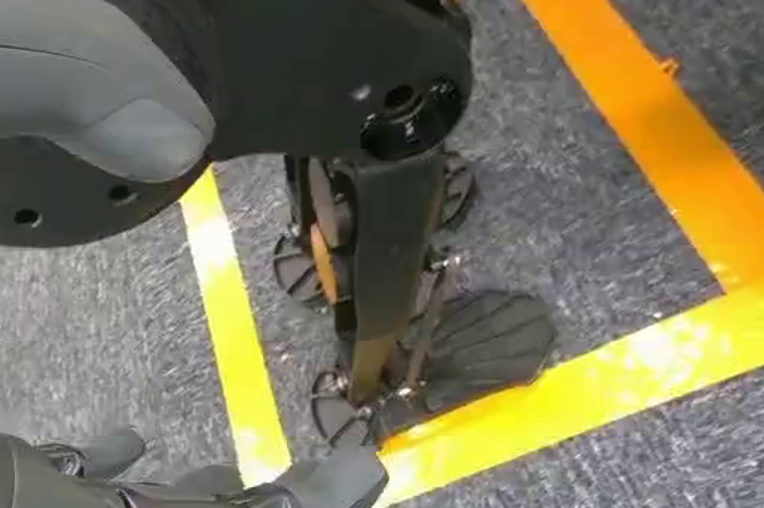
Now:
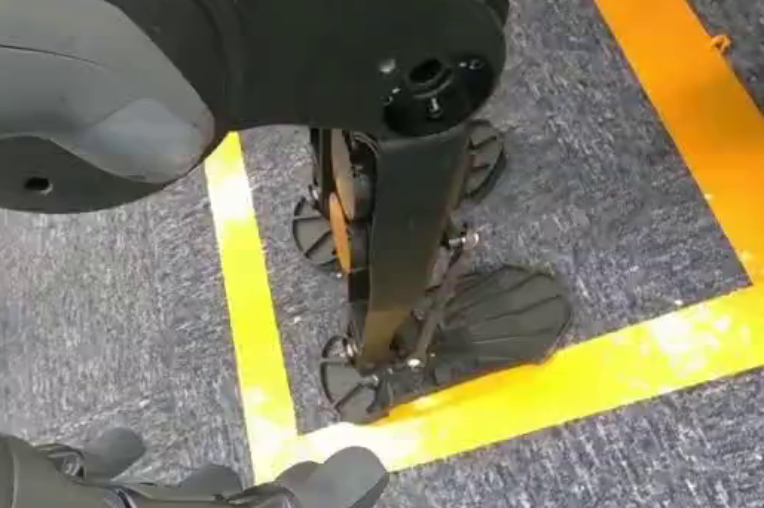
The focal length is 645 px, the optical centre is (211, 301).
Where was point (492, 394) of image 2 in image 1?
[485, 418]
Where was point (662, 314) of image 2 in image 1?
[642, 327]
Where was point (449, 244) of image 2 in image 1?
[432, 268]
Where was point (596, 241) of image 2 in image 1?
[572, 261]
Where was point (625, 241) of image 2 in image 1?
[599, 259]
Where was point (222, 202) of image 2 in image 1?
[202, 246]
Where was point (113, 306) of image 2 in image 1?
[99, 356]
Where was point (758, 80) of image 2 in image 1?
[708, 100]
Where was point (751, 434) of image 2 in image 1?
[742, 441]
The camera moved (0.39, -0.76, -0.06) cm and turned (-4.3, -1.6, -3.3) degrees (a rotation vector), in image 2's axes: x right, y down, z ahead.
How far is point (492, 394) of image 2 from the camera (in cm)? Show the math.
Match in image 1: (485, 418)
Lens distortion: small
Corrected for the turn = (485, 418) rotated by (4.3, 1.6, 3.3) degrees = (497, 386)
Disparity in y = 386 - 394 = -8 px, too small to triangulate
Depth by eye: about 62.3 cm
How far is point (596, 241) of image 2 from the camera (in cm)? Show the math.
Match in image 1: (572, 261)
Lens distortion: small
Corrected for the turn = (572, 261) rotated by (4.3, 1.6, 3.3) degrees = (602, 233)
Disparity in y = 233 - 241 = -8 px, too small to triangulate
Depth by eye: about 61.4 cm
